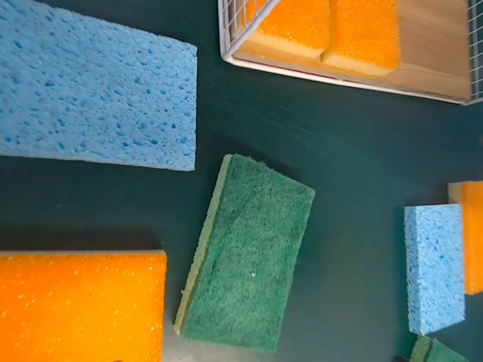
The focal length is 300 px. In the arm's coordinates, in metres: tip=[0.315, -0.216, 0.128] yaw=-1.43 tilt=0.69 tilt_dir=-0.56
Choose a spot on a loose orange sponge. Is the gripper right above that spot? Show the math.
Loose orange sponge: pixel (24, 327)
Going straight down, the gripper lands at: (176, 276)
Error right in the picture ≈ -0.078 m
Error up in the picture ≈ -0.012 m
Picture right, in the arm's axes = (cos(yaw), sin(yaw)) = (cos(-1.43), sin(-1.43)) = (0.140, -0.990)
Picture up, in the arm's axes = (-sin(yaw), cos(yaw)) = (0.990, 0.140)
Move = error right × picture right + error up × picture up = -0.078 × (0.140, -0.990) + (-0.012) × (0.990, 0.140) = (-0.023, 0.076) m
Target = tip + move = (0.315, -0.216) + (-0.023, 0.076) = (0.292, -0.140) m
Length of the move = √((-0.023)² + 0.076²) = 0.079 m
Lined up (within 0.02 m)? 0.079 ≥ 0.02, so no
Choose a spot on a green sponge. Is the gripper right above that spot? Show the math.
Green sponge: pixel (248, 251)
Going straight down, the gripper lands at: (176, 276)
Error right in the picture ≈ 0.042 m
Error up in the picture ≈ 0.015 m
Picture right, in the arm's axes = (cos(yaw), sin(yaw)) = (cos(-1.43), sin(-1.43)) = (0.140, -0.990)
Picture up, in the arm's axes = (-sin(yaw), cos(yaw)) = (0.990, 0.140)
Move = error right × picture right + error up × picture up = 0.042 × (0.140, -0.990) + 0.015 × (0.990, 0.140) = (0.021, -0.039) m
Target = tip + move = (0.315, -0.216) + (0.021, -0.039) = (0.336, -0.255) m
Length of the move = √(0.021² + (-0.039)²) = 0.044 m
Lined up (within 0.02 m)? 0.044 ≥ 0.02, so no
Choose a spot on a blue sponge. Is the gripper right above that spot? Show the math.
Blue sponge: pixel (67, 95)
Going straight down, the gripper lands at: (176, 276)
Error right in the picture ≈ -0.062 m
Error up in the picture ≈ 0.099 m
Picture right, in the arm's axes = (cos(yaw), sin(yaw)) = (cos(-1.43), sin(-1.43)) = (0.140, -0.990)
Picture up, in the arm's axes = (-sin(yaw), cos(yaw)) = (0.990, 0.140)
Move = error right × picture right + error up × picture up = -0.062 × (0.140, -0.990) + 0.099 × (0.990, 0.140) = (0.089, 0.075) m
Target = tip + move = (0.315, -0.216) + (0.089, 0.075) = (0.404, -0.141) m
Length of the move = √(0.089² + 0.075²) = 0.116 m
Lined up (within 0.02 m)? 0.116 ≥ 0.02, so no
